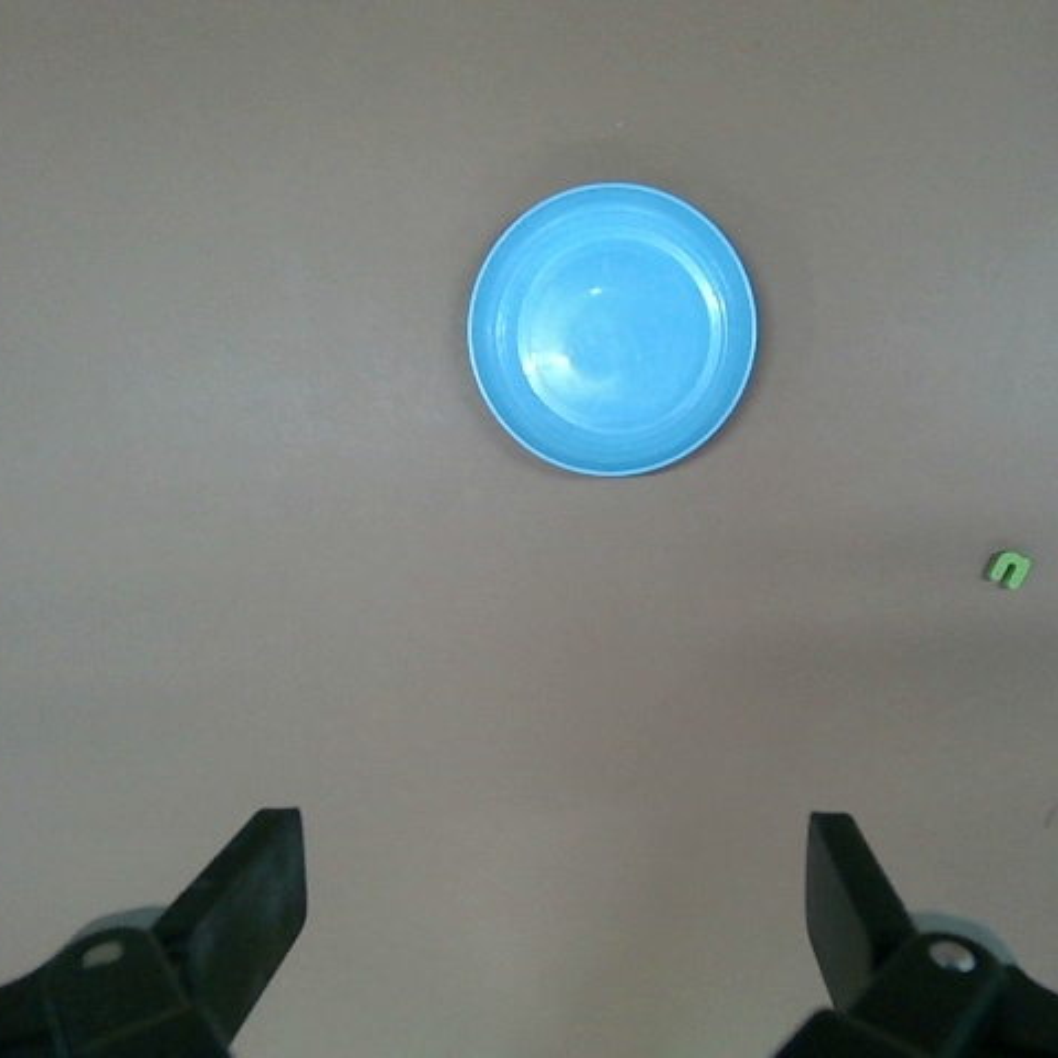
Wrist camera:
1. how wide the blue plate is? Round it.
Edge to edge, the blue plate spans 8 inches.
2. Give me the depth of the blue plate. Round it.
From the viewpoint of this photo, the blue plate is 24 inches away.
